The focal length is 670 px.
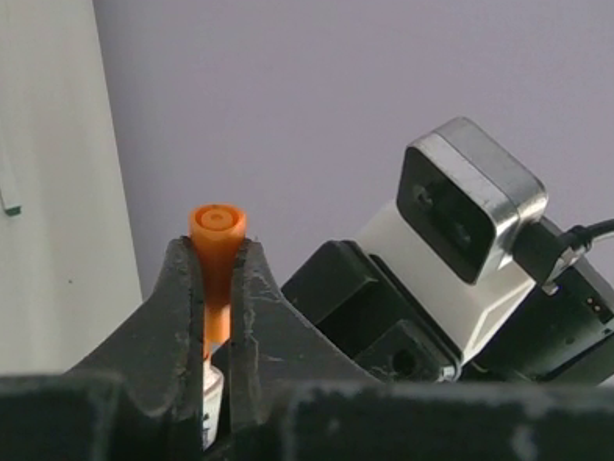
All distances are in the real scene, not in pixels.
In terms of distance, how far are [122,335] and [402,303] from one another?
15.2cm

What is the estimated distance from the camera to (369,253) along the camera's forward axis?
0.833ft

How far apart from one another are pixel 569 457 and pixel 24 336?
0.533 metres

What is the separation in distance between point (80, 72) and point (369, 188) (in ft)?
1.189

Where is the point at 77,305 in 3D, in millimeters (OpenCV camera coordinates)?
(-213, 69, 607)

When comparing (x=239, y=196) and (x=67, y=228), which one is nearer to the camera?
(x=67, y=228)

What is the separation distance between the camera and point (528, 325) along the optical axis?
0.935 feet

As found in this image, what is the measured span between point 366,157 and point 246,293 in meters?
0.713

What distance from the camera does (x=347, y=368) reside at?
3.36 inches

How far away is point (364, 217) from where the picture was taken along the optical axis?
80.9 cm

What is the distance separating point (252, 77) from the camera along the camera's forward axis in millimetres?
833

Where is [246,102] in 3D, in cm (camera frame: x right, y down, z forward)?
(-7.8, -16.1, 83.1)

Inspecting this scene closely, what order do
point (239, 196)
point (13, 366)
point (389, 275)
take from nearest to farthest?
point (389, 275), point (13, 366), point (239, 196)

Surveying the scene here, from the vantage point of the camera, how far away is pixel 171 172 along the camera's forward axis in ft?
2.736

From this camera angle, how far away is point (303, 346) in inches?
3.59

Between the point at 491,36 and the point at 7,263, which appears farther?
the point at 491,36

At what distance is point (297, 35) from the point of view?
0.831m

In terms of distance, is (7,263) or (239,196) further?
(239,196)

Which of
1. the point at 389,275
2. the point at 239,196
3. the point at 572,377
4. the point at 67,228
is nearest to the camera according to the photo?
the point at 389,275

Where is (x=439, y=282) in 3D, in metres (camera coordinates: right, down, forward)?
(0.045, 0.017, 0.241)

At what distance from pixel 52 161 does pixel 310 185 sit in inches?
12.51

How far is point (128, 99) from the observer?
33.33 inches

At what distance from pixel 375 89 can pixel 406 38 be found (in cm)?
7.4
